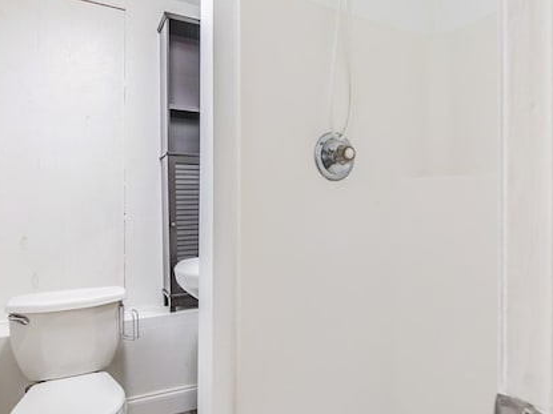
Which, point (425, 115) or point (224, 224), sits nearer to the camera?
point (224, 224)

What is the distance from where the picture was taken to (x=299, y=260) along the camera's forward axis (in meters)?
1.23

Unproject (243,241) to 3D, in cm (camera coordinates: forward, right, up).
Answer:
(115, -10, -11)

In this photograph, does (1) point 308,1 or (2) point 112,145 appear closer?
(1) point 308,1

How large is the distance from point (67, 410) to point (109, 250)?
0.92 metres

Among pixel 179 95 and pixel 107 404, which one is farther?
pixel 179 95

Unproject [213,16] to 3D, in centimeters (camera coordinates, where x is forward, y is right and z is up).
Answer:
(117, -19, 58)

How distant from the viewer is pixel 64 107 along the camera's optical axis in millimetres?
2062

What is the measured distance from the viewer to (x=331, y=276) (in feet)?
4.25

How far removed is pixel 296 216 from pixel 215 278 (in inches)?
13.2

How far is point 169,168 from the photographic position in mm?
2077

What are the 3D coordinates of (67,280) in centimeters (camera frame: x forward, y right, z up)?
(202, -115, -41)

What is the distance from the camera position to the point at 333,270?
130 centimetres

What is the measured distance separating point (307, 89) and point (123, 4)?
5.15ft

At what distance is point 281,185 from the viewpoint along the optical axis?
1208mm

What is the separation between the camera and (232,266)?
3.80 ft

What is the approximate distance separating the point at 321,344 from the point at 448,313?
505mm

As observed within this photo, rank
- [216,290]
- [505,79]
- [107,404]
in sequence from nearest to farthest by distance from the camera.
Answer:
[505,79], [216,290], [107,404]

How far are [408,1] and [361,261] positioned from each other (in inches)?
41.5

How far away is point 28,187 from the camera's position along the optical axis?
6.49ft

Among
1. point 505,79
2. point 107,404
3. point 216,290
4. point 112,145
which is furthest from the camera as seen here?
point 112,145

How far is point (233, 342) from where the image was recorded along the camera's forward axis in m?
1.15

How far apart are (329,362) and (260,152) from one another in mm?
778
